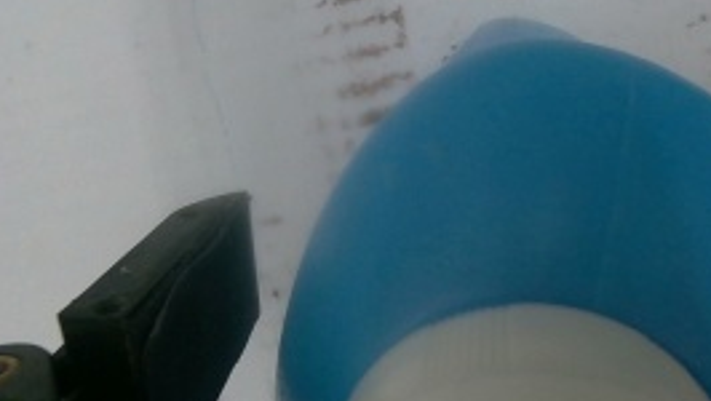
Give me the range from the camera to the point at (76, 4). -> around 23.5 centimetres
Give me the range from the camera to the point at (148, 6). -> around 22.9 centimetres
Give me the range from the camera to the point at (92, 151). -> around 25.2 centimetres
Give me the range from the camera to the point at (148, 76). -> around 23.7 centimetres
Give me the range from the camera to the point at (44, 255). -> around 27.2 centimetres
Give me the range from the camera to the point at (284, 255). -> around 24.5 centimetres
